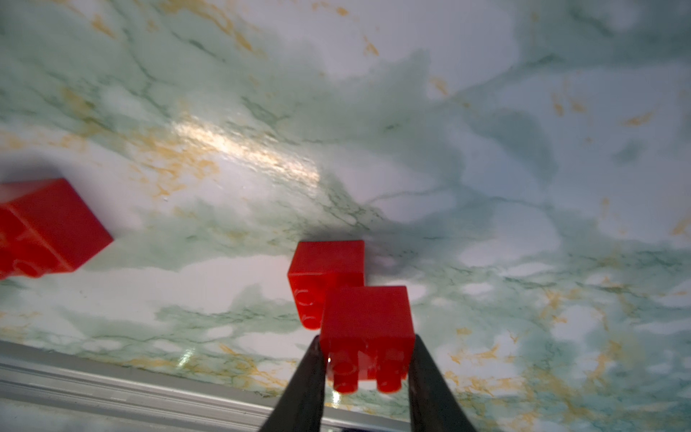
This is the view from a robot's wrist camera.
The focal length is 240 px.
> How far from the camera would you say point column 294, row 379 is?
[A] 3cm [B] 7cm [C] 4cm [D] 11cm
[B] 7cm
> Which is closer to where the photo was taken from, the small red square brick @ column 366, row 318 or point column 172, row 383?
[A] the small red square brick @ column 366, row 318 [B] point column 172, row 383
[A] the small red square brick @ column 366, row 318
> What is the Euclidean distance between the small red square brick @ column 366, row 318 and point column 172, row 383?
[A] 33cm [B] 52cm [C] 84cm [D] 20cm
[D] 20cm
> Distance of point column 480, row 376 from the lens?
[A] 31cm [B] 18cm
[B] 18cm
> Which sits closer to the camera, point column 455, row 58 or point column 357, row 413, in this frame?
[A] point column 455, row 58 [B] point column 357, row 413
[A] point column 455, row 58
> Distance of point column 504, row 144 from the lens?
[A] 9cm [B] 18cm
[A] 9cm
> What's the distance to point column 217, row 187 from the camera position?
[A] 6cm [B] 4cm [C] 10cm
[C] 10cm
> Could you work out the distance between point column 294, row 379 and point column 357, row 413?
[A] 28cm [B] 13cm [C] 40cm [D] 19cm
[D] 19cm
